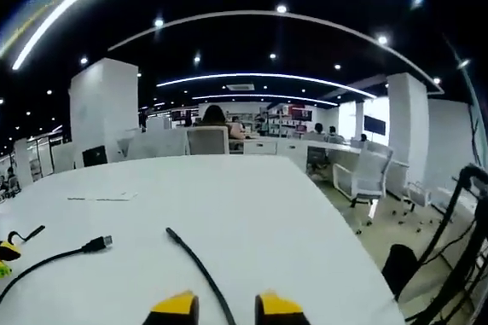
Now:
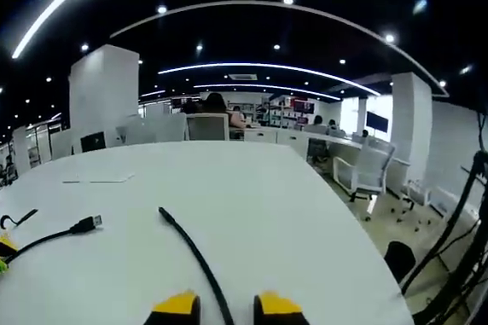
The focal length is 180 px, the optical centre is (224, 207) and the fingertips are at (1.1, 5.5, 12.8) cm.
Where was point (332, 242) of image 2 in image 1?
[327, 253]
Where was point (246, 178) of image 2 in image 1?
[246, 194]
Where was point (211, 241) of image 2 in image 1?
[215, 255]
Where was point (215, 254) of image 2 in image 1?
[219, 268]
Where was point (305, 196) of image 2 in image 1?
[302, 209]
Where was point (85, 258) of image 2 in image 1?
[98, 276]
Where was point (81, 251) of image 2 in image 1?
[93, 269]
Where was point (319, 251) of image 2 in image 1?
[315, 262]
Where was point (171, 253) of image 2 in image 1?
[178, 270]
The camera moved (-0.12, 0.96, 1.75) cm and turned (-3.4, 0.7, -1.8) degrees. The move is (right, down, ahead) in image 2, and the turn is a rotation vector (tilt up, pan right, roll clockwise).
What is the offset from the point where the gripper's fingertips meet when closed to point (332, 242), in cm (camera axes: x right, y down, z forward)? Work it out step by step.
In image 1: (327, 253)
Lens distortion: large, but it mostly cancels out here
Without the rotation = (327, 253) rotated by (3.4, -0.7, 1.8) degrees = (321, 245)
Parallax in x = 321 - 332 = -11 px
Pixels from centre = 321 - 224 = 97 px
Depth = (focal length · move right - pixels from centre · move ahead) / parallax = (180 · (-0.12) - 97 · 1.75) / (-11) = (-21.6 - 169.75) / (-11) = -191.35 / (-11) = 17.4 cm
Right of the camera ≈ 12.1 cm
Down from the camera ≈ 4.0 cm
From the fingertips = (right, down, depth) - fingertips = (12.1, 4.0, 17.4) - (1.1, 5.5, 12.8) = (11.0, -1.5, 4.6) cm
Between the fingers? no
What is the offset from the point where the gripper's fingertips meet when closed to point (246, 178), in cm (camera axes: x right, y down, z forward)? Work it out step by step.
In image 1: (246, 194)
Lens distortion: small
Without the rotation = (246, 194) rotated by (3.4, -0.7, 1.8) degrees = (244, 184)
Parallax in y = 184 - 178 = 6 px, too small to triangulate
Depth ≈ 35.5 cm
Right of the camera = (x - centre x) · depth / focal length = (246 - 224) · 35.5 / 180 = 4.3 cm
Down from the camera = (y - centre y) · depth / focal length = (178 - 207) · 35.5 / 180 = -5.7 cm
From the fingertips = (right, down, depth) - fingertips = (4.3, -5.7, 35.5) - (1.1, 5.5, 12.8) = (3.2, -11.2, 22.7) cm
Between the fingers? no
